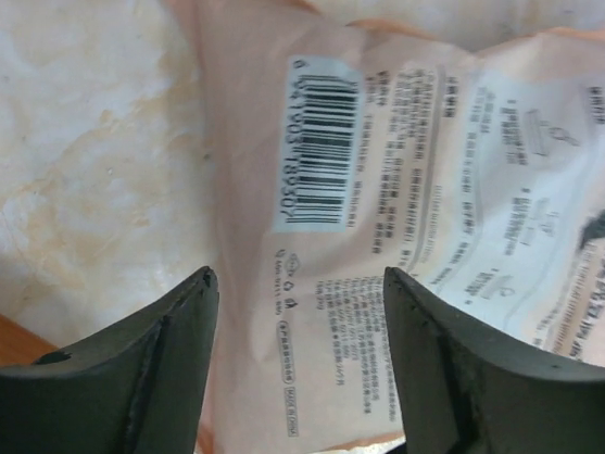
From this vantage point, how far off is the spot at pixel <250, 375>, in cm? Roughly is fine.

~20 cm

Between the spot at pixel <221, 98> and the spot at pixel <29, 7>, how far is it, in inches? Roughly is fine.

~4 in

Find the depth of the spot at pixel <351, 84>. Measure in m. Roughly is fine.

~0.17 m

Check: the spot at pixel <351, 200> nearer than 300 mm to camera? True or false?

True

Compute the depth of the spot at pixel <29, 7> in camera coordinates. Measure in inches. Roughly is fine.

~7 in

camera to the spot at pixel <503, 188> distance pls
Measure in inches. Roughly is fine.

~7 in

